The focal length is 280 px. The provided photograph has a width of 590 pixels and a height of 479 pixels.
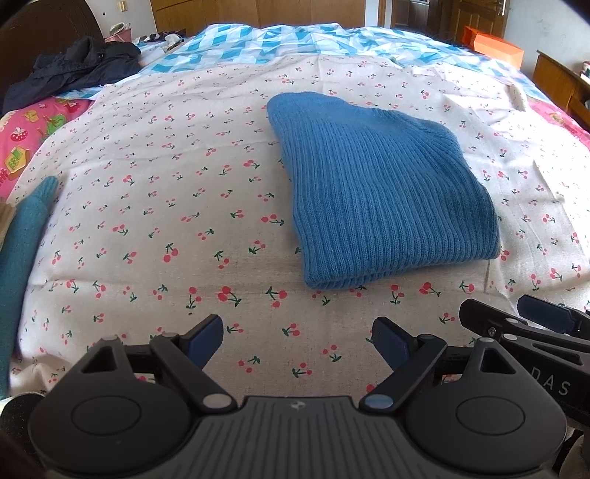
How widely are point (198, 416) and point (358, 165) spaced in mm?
191

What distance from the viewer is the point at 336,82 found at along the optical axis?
0.398 m

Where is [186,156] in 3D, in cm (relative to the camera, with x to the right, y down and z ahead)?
(-13.5, -12.1, 30.0)

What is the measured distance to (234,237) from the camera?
0.721 ft

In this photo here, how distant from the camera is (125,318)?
182 millimetres

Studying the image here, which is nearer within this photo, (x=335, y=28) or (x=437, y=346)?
(x=437, y=346)

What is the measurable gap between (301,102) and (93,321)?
29.5cm

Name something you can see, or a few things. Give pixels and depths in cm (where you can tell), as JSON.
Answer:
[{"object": "folded blue knit sweater", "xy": [380, 192], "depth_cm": 18.6}, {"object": "teal garment", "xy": [18, 254]}, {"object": "cherry-print sheet", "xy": [166, 192], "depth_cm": 26.6}, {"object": "dark jacket", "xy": [81, 66]}]

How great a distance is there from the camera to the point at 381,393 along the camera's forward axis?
6.1 cm

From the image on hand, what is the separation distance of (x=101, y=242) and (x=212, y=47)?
2.687 feet

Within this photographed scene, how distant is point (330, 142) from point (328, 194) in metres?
0.057

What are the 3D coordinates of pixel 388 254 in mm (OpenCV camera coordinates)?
(58, -1, 169)

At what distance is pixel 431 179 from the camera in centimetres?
19.1

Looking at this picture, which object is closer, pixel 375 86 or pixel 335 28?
pixel 375 86

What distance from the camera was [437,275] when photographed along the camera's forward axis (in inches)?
7.94

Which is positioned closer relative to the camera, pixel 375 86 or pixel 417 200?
pixel 417 200

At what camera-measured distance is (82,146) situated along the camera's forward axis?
0.342 m

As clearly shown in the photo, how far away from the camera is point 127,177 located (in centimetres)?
28.1
